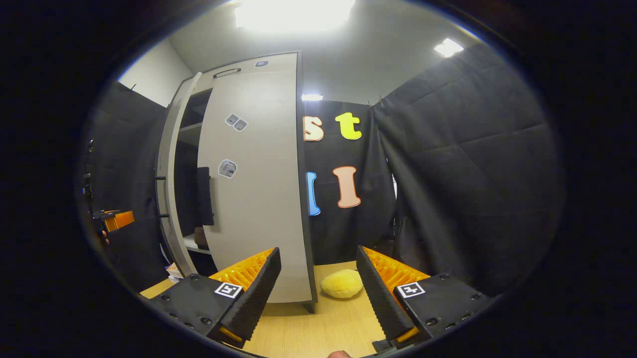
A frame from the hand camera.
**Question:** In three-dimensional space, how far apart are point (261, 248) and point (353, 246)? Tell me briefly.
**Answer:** The direct distance between point (261, 248) and point (353, 246) works out to 85.9 centimeters.

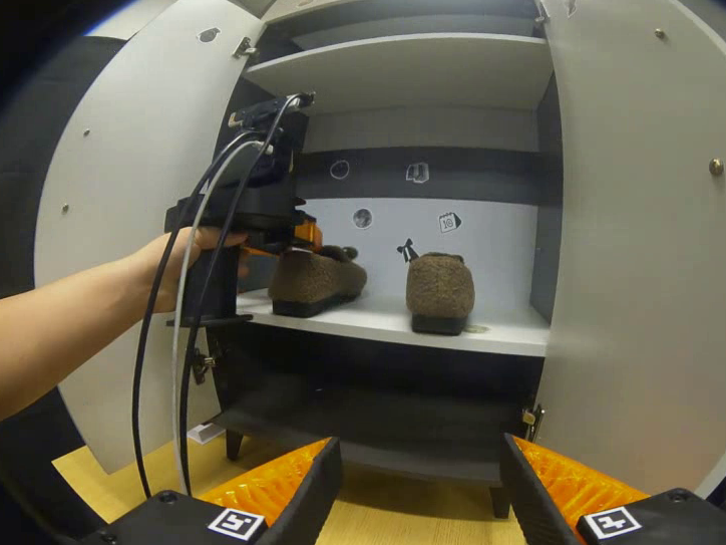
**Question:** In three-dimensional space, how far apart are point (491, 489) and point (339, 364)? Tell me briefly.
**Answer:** The direct distance between point (491, 489) and point (339, 364) works out to 40.9 centimeters.

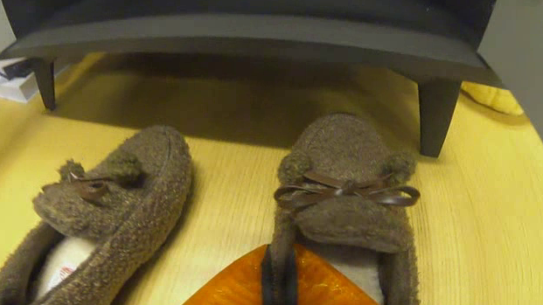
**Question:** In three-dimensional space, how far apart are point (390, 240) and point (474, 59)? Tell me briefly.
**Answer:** The direct distance between point (390, 240) and point (474, 59) works out to 14.9 centimeters.

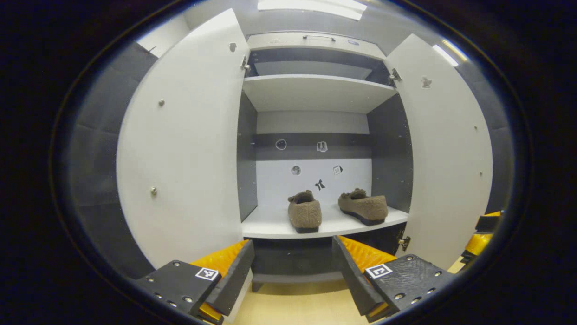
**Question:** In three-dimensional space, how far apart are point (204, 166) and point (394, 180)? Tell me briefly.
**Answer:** The direct distance between point (204, 166) and point (394, 180) works out to 55.9 centimeters.

